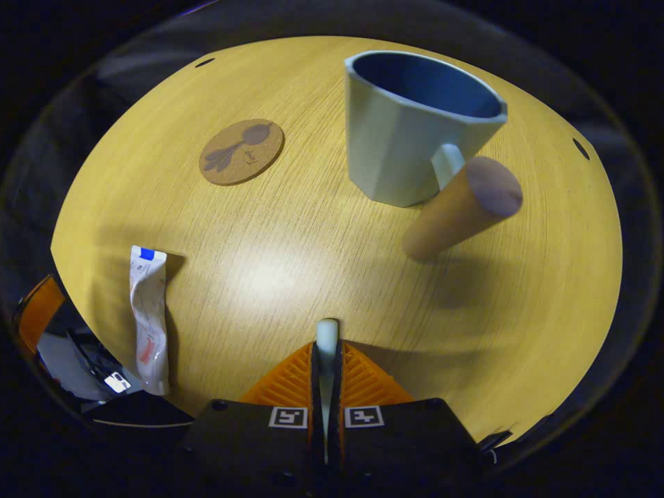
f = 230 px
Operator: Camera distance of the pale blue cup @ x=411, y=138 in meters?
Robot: 0.074
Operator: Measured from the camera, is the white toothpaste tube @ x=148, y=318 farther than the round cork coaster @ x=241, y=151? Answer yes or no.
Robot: No.
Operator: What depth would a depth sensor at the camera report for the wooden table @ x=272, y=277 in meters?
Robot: 0.148
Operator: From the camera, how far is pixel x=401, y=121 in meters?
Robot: 0.068
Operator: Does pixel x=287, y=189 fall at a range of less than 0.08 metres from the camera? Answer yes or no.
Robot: No.
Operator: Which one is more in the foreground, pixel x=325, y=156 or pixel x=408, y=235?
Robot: pixel x=408, y=235
